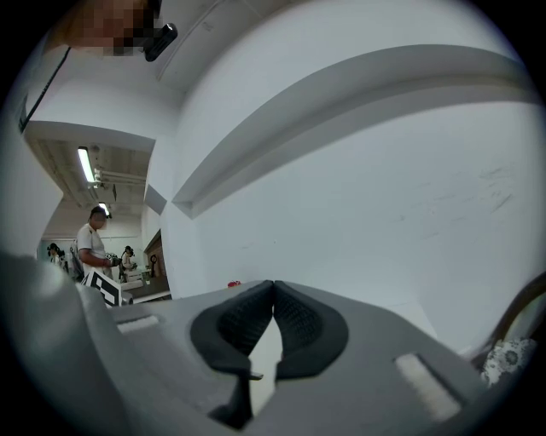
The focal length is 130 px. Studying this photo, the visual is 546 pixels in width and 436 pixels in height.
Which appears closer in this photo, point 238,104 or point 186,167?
point 238,104

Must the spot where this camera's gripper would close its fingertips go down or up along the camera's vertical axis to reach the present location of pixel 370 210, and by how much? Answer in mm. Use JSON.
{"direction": "up", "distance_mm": 70}

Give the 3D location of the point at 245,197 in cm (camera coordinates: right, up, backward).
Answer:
(-14.0, 9.1, -60.9)

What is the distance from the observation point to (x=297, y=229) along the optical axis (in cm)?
45.8

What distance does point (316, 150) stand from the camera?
0.422m

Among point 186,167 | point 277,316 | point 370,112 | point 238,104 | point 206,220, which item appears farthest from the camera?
point 206,220

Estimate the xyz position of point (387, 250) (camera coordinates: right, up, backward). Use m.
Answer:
(0.328, -0.099, -0.295)

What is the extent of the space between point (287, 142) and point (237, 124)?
0.207m

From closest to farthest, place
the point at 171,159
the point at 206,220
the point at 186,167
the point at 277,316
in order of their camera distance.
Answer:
1. the point at 277,316
2. the point at 186,167
3. the point at 206,220
4. the point at 171,159

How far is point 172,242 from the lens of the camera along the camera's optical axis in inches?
31.37

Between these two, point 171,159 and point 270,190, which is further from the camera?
point 171,159

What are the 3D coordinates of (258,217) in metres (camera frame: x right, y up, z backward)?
(-0.071, -0.004, -0.560)

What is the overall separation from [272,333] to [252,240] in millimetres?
394

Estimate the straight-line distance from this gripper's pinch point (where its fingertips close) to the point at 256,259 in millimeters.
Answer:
480

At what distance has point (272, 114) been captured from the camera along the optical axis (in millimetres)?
396

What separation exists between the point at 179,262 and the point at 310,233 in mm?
939

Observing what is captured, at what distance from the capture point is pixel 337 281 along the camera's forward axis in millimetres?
371

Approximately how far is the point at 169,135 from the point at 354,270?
1.722 meters

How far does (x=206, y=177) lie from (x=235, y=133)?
37.4 cm

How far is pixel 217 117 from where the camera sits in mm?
500

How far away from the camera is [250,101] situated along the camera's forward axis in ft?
1.242

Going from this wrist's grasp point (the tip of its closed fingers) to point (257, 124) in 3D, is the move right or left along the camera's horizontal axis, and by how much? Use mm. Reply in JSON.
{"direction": "left", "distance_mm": 59}

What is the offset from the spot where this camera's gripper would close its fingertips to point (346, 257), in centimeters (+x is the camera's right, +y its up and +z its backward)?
(23.3, -7.5, -25.4)

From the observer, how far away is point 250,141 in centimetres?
51.8

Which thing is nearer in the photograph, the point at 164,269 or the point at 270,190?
the point at 270,190

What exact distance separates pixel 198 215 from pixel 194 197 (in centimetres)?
15.8

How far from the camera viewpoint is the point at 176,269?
75.6 cm
